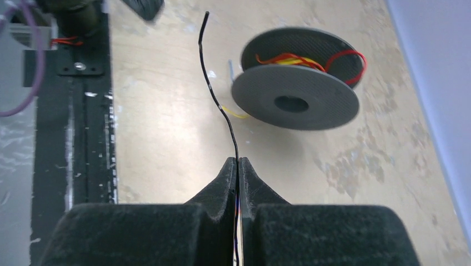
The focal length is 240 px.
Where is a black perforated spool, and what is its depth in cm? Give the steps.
Position in the image: (306, 101)
Endpoints: (232, 91), (358, 103)
Apparent size = sqrt((358 - 232)**2 + (103 - 91)**2) = 127 px
True size ~ 18.7 cm
Depth = focal length * true size / apparent size = 240 * 18.7 / 127 = 35.3 cm
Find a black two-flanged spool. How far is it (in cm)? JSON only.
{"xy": [291, 109], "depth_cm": 40.8}
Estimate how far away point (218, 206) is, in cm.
7.5
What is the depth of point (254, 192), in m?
0.088
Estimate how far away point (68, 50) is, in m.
0.407
